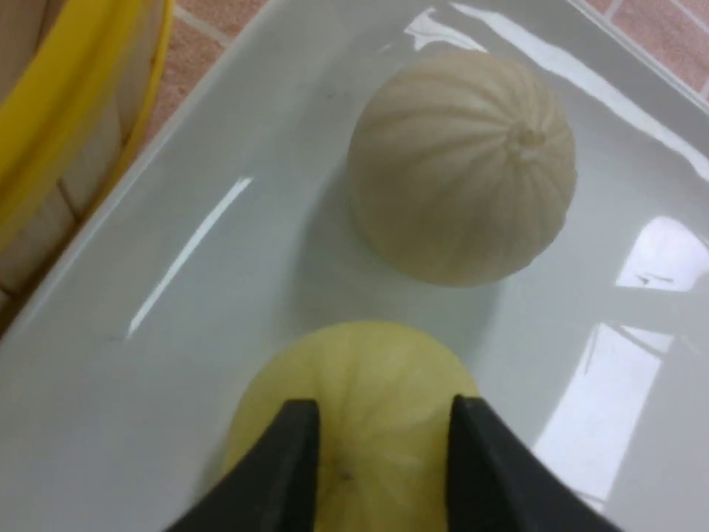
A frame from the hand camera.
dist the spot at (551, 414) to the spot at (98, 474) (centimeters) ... 10.8
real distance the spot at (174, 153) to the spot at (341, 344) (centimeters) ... 5.1
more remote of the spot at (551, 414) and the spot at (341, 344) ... spot at (551, 414)
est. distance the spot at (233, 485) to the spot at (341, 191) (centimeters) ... 8.7
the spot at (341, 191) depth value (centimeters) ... 15.8
